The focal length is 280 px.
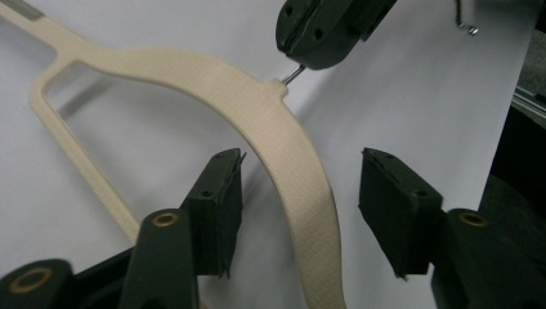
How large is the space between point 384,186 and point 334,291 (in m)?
0.041

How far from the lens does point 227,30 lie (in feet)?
0.512

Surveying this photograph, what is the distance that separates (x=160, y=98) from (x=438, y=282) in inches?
5.07

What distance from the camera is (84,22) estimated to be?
14.7 centimetres

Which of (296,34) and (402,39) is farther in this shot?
(402,39)

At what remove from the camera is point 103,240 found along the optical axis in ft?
0.351

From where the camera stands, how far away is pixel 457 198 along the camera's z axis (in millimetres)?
131

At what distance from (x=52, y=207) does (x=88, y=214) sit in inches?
0.56

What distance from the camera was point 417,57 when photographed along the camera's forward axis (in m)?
0.164

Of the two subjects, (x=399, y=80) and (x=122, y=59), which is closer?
(x=122, y=59)

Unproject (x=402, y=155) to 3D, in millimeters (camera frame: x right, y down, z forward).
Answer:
(63, 0, 137)

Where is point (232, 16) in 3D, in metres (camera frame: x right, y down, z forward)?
(-0.024, -0.080, 0.161)

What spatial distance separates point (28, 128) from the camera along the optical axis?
0.121 m

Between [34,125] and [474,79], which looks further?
[474,79]

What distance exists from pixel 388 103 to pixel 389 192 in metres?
0.085

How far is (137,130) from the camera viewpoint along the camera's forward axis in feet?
0.415

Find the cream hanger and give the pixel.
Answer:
[283,138]

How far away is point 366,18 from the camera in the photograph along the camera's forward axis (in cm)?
9.0
